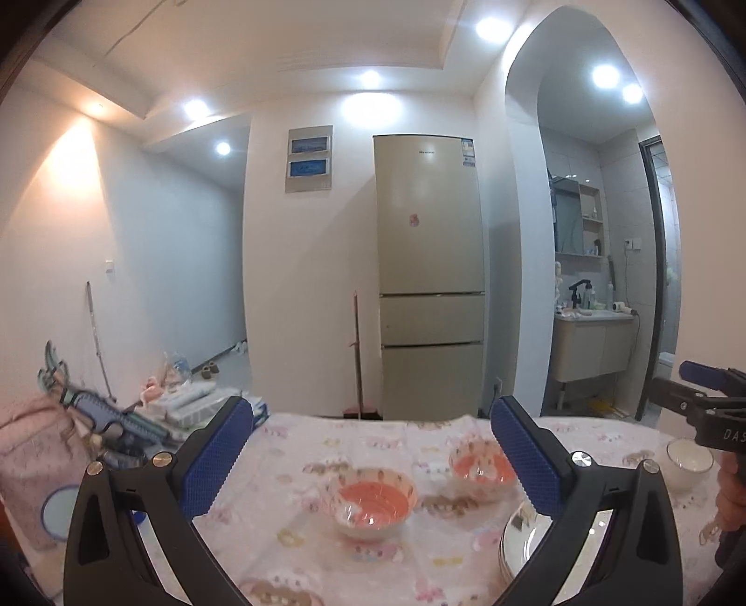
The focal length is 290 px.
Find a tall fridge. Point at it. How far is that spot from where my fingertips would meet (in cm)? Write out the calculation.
Where the fingertips would meet: pixel (371, 389), depth ≈ 13.1 cm
Tall fridge: pixel (431, 249), depth ≈ 131.0 cm
Ahead = object depth - fingertip depth = 131.0 - 13.1 = 117.9 cm
Right of the fingertips ≈ 27.9 cm
Down from the fingertips ≈ -34.3 cm
Distance = √(ahead² + right² + down²) = √(117.9² + 27.9² + (-34.3)²) = 125.9 cm
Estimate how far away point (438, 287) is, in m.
1.33
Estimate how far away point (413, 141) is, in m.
1.23
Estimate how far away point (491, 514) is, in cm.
30.7
